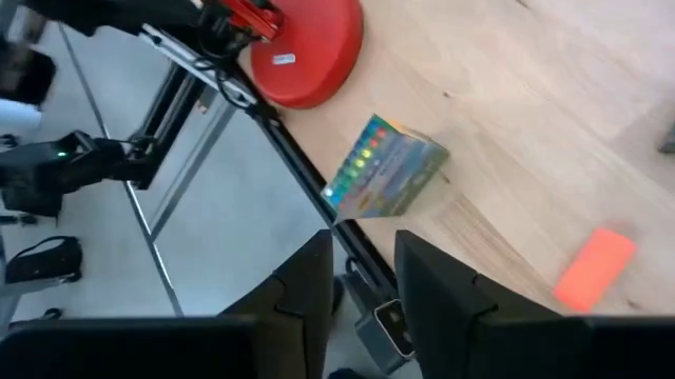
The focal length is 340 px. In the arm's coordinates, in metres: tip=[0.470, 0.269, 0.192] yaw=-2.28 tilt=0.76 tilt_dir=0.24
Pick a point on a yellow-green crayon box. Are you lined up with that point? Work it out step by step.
Yellow-green crayon box: at (394, 159)
Where the gripper would land if lowered straight down: (504, 221)
Offset right in the image ≈ -0.049 m
Offset up in the image ≈ 0.043 m
Image right, in the arm's axes = (cos(yaw), sin(yaw)) = (cos(-2.28), sin(-2.28)) = (-0.651, -0.759)
Image up, in the arm's axes = (-sin(yaw), cos(yaw)) = (0.759, -0.651)
Move = offset right × image right + offset up × image up = -0.049 × (-0.651, -0.759) + 0.043 × (0.759, -0.651) = (0.065, 0.009) m
Target = tip + move = (0.470, 0.269) + (0.065, 0.009) = (0.535, 0.278) m
Length of the move = √(0.065² + 0.009²) = 0.066 m
Lined up (within 0.02 m)? 0.066 ≥ 0.02, so no
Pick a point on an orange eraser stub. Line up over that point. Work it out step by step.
Orange eraser stub: at (605, 253)
Where the gripper would land if lowered straight down: (504, 221)
Offset right in the image ≈ 0.062 m
Offset up in the image ≈ -0.018 m
Image right, in the arm's axes = (cos(yaw), sin(yaw)) = (cos(-2.28), sin(-2.28)) = (-0.651, -0.759)
Image up, in the arm's axes = (-sin(yaw), cos(yaw)) = (0.759, -0.651)
Move = offset right × image right + offset up × image up = 0.062 × (-0.651, -0.759) + (-0.018) × (0.759, -0.651) = (-0.054, -0.035) m
Target = tip + move = (0.470, 0.269) + (-0.054, -0.035) = (0.416, 0.234) m
Length of the move = √((-0.054)² + (-0.035)²) = 0.064 m
Lined up before moving (within 0.02 m)? 0.064 ≥ 0.02, so no
